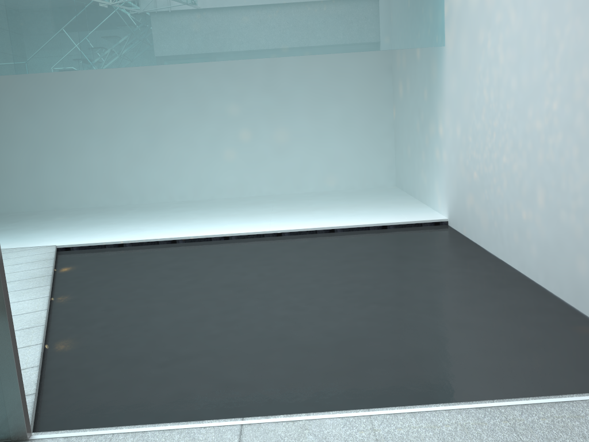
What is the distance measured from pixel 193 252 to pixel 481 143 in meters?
2.52

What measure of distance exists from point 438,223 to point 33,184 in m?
5.41

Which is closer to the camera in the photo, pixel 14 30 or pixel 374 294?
pixel 374 294

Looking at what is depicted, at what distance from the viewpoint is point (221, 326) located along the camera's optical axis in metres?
2.78

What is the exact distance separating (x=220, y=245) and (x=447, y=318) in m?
2.43

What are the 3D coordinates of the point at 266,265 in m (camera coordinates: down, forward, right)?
(0.47, 3.88, -0.22)

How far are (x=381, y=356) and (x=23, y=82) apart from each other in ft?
21.0

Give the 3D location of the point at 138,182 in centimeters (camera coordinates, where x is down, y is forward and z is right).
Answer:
(-28, 701, -214)

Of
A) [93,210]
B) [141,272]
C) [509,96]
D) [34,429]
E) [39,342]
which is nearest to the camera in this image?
[34,429]

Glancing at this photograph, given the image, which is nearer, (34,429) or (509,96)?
(34,429)

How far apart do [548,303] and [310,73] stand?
15.6ft

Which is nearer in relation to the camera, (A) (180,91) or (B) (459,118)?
(B) (459,118)

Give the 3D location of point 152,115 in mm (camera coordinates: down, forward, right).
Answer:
(-1182, 6859, -1915)

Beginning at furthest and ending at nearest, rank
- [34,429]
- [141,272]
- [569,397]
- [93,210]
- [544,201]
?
1. [93,210]
2. [141,272]
3. [544,201]
4. [34,429]
5. [569,397]

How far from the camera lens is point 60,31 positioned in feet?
14.7

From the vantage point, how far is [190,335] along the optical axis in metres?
2.69

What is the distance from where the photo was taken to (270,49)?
4535mm

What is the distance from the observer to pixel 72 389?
2207mm

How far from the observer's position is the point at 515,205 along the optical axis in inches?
132

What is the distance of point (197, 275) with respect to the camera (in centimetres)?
375

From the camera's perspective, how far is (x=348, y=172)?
7.03 metres

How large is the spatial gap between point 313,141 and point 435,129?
223 cm

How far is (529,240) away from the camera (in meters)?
3.19
